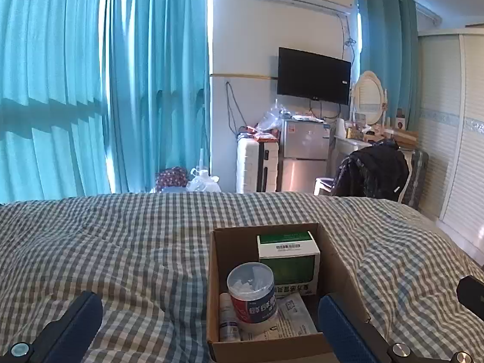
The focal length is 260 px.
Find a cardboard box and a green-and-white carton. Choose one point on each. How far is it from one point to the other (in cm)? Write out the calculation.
Cardboard box: at (233, 245), depth ≈ 44.7 cm
Green-and-white carton: at (292, 255), depth ≈ 36.1 cm
Difference in the image plane ≈ 7.8 cm
Depth difference = 44.7 - 36.1 = 8.6 cm
Distance = √(difference in the image plane² + depth difference²) = √(7.8² + 8.6²) = 11.6 cm
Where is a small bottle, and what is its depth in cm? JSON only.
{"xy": [228, 317], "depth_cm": 36.4}
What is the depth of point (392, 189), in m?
1.19
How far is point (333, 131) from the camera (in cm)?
216.5
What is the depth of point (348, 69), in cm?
191.7
